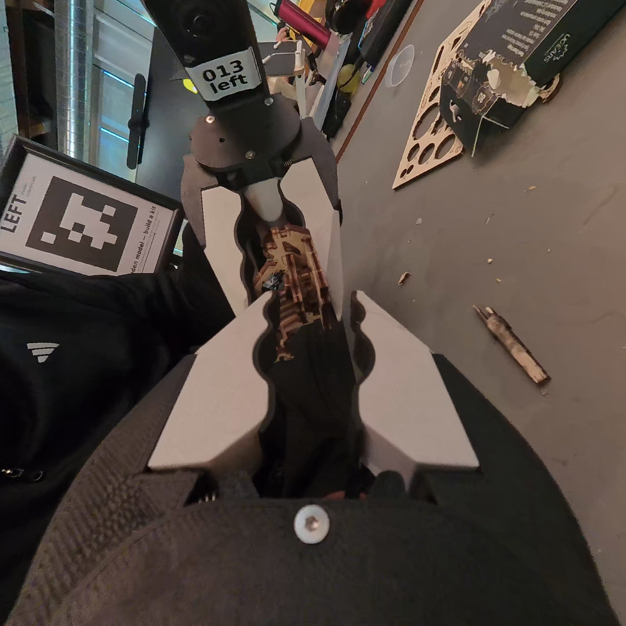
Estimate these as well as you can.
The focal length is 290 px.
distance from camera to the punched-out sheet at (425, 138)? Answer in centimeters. Around 28.7cm.
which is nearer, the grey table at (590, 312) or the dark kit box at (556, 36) The grey table.
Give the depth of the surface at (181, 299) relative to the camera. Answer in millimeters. Around 402mm.
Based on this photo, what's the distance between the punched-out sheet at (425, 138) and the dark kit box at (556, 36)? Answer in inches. Around 5.0in.
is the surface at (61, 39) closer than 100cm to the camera No.
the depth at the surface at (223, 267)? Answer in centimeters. Around 17.1cm.
